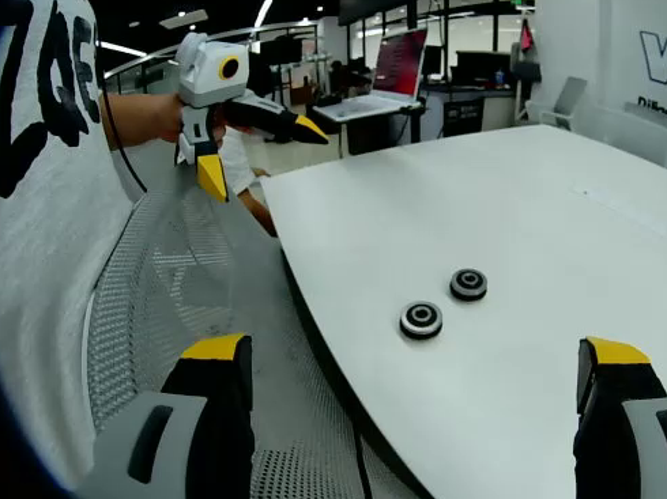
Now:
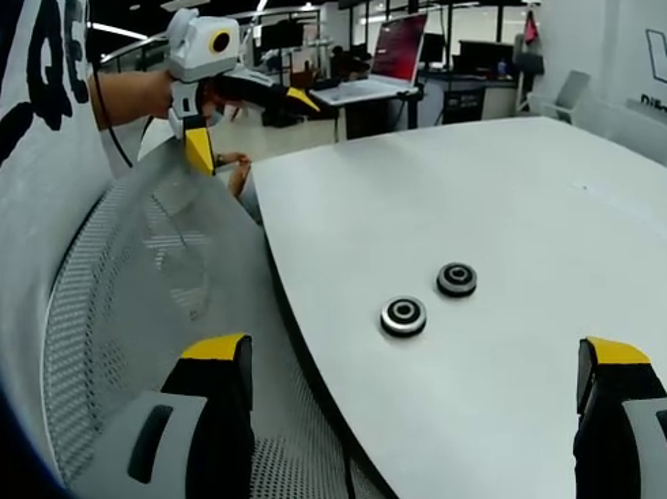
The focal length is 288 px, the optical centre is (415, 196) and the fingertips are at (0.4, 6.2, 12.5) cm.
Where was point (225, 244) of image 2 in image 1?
[243, 260]
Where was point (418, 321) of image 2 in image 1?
[435, 324]
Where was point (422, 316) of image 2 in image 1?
[438, 319]
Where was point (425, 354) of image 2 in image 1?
[441, 356]
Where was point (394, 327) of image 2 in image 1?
[412, 329]
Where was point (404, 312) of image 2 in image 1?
[422, 315]
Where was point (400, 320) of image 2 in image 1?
[418, 323]
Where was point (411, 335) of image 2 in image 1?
[428, 337]
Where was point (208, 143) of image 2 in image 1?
[221, 170]
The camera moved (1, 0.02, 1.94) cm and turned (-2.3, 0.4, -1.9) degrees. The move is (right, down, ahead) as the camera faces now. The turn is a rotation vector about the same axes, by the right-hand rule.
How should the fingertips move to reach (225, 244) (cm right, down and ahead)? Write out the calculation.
Same point in image 1: (243, 260)
Lens distortion: too large to triangulate
Estimated depth ~ 27.4 cm
Right of the camera ~ -21.7 cm
Down from the camera ~ 5.4 cm
Offset = (right, down, depth) - fingertips = (-21.7, 5.4, 27.4) - (0.4, 6.2, 12.5) = (-22.1, -0.8, 14.9) cm
Between the fingers? no
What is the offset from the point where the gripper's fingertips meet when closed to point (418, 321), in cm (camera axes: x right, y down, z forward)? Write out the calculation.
Same point in image 1: (435, 324)
Lens distortion: small
Without the rotation = (435, 324) rotated by (2.3, -0.4, 1.9) degrees = (429, 311)
Disparity in x = 429 - 418 = 11 px
Pixels from centre = 429 - 415 = 14 px
Depth = (focal length * move right - pixels from centre * move ahead) / disparity = (288 * 1 - 14 * 1.94) / 11 = (288 - 27.16) / 11 = 260.84 / 11 = 23.7 cm
Right of the camera ~ 0.3 cm
Down from the camera ~ 11.0 cm
Offset = (right, down, depth) - fingertips = (0.3, 11.0, 23.7) - (0.4, 6.2, 12.5) = (-0.1, 4.8, 11.2) cm
Between the fingers? no
